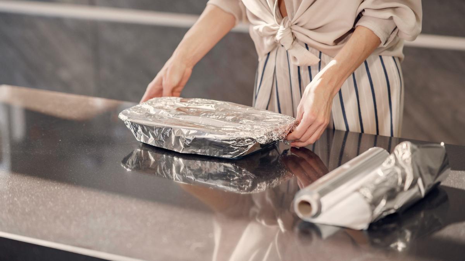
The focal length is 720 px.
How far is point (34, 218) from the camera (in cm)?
118.3
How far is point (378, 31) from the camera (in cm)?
157.3
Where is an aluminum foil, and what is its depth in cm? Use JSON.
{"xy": [205, 126], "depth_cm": 139.7}
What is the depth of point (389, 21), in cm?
158.3
